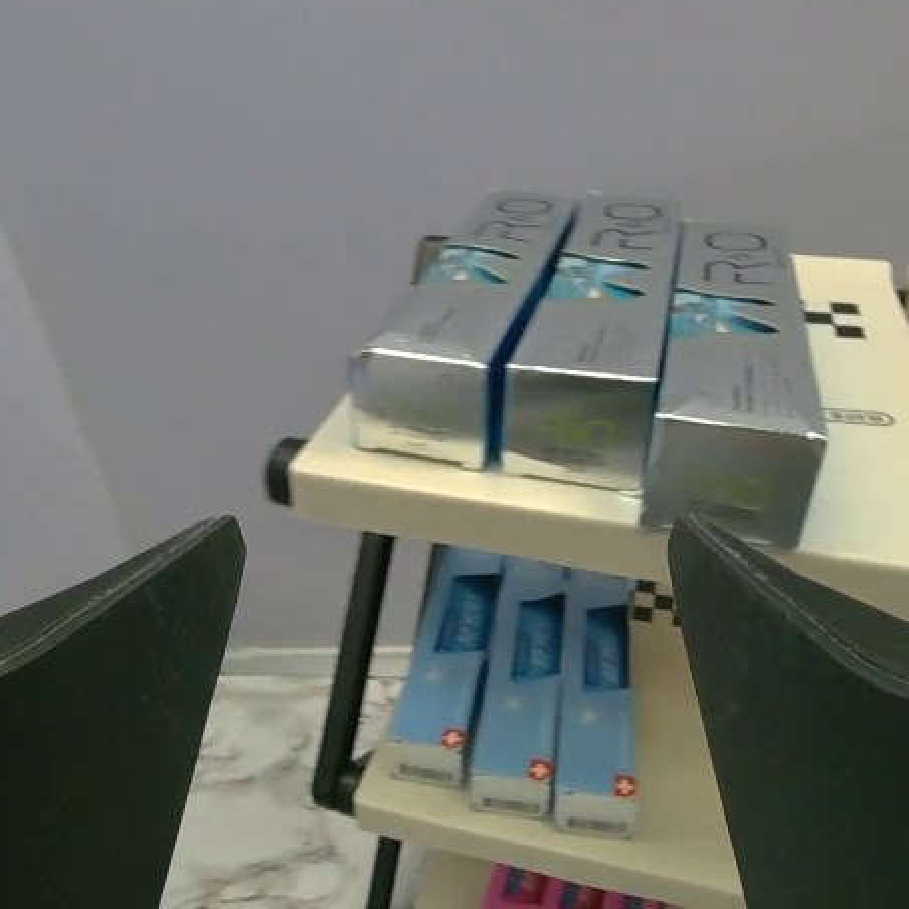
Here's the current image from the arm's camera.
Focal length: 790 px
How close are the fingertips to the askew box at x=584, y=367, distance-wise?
The gap from the gripper tips to the askew box at x=584, y=367 is around 11.3 centimeters.
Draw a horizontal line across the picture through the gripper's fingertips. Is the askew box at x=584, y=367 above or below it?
In the picture, the askew box at x=584, y=367 is above the gripper's fingertips.
